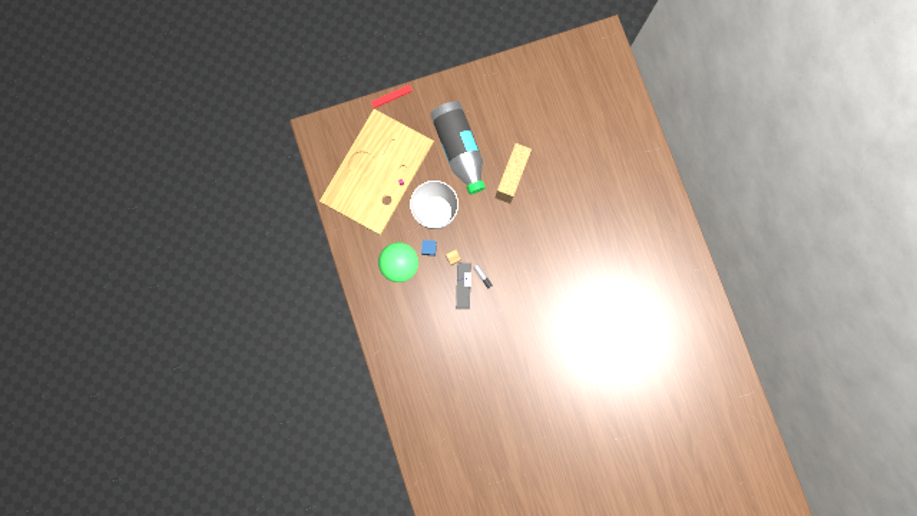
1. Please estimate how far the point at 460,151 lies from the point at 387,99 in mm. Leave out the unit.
174
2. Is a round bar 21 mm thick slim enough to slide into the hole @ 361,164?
yes
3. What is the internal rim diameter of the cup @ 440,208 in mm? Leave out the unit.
75
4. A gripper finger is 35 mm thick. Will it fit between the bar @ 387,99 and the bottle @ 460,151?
yes
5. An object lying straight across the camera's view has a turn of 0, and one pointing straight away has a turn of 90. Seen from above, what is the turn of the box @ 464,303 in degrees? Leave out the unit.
88
